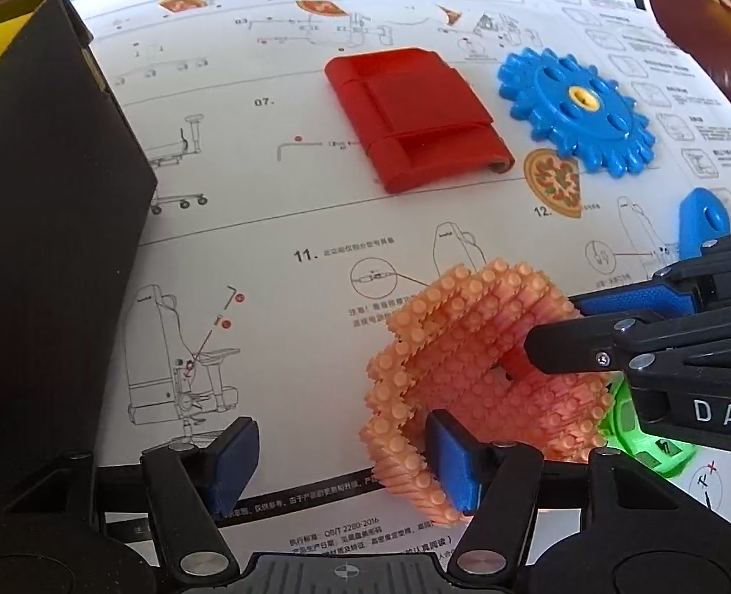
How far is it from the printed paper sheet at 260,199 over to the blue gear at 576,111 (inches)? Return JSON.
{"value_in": 8.4}
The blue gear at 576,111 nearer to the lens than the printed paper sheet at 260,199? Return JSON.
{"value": false}
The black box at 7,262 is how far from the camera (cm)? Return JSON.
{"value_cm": 10.4}
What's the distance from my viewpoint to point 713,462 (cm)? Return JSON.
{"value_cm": 19.7}
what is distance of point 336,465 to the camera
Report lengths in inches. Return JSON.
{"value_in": 7.0}
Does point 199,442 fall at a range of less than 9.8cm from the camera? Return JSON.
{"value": false}
